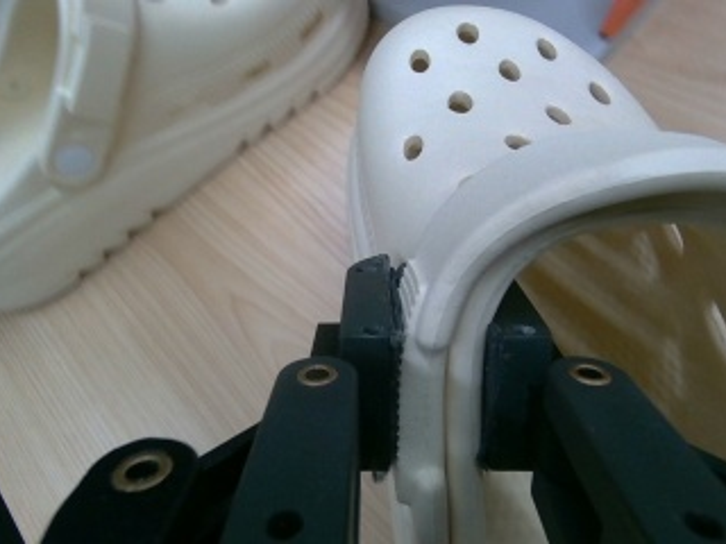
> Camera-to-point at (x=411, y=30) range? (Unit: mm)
159
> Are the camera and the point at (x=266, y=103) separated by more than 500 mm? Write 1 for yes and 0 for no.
0
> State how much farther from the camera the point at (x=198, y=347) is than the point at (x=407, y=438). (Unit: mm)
140
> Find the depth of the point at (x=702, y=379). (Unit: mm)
158
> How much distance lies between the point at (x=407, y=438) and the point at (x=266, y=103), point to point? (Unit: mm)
210
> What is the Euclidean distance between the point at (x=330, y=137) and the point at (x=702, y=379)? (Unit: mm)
193
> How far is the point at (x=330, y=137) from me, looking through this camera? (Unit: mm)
255
